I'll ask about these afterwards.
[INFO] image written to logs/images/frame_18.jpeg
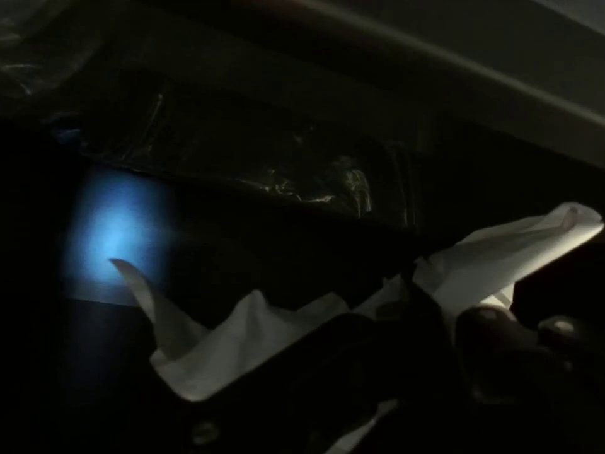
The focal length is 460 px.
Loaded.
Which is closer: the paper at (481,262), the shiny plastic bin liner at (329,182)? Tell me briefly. Should be the paper.
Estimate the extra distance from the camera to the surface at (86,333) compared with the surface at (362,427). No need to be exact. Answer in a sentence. The gap is 0.39 metres.
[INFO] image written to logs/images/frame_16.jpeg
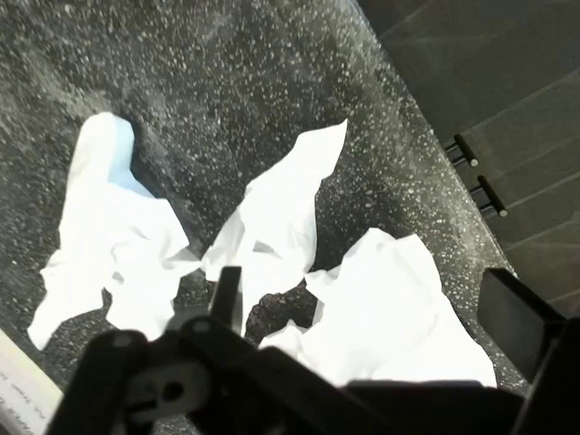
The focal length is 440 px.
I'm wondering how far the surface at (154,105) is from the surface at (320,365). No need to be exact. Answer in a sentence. It's about 0.24 metres.
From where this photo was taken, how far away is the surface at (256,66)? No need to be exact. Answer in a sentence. The camera is 0.31 metres from the surface at (256,66).
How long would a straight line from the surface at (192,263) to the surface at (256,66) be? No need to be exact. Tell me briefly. About 0.16 metres, straight-line.
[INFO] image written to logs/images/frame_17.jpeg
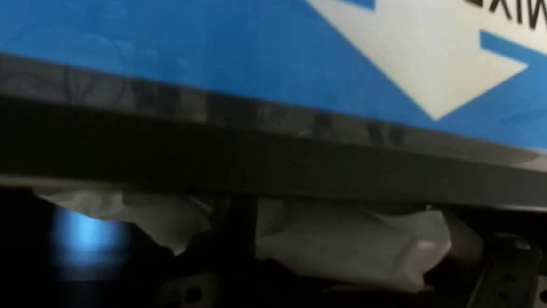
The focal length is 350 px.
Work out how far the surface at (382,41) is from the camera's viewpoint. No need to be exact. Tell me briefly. Roughly 0.11 metres from the viewpoint.
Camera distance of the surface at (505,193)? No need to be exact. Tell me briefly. About 0.12 metres from the camera.
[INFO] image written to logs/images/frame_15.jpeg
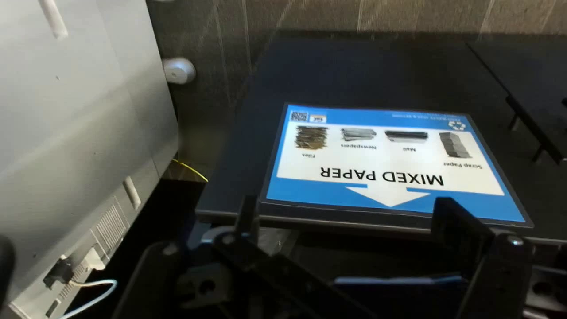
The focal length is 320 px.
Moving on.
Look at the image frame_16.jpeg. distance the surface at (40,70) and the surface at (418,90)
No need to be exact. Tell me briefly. Estimated: 0.93 metres.
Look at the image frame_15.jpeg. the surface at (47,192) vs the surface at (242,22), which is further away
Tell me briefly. The surface at (242,22), by depth.
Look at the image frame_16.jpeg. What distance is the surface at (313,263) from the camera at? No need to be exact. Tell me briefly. About 0.36 metres.
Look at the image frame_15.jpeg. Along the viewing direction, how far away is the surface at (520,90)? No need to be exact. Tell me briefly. Maybe 0.56 metres.
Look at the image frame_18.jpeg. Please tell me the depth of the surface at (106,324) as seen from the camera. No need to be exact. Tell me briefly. Depth: 0.51 metres.
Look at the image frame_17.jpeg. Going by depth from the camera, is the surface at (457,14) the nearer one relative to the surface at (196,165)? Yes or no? no
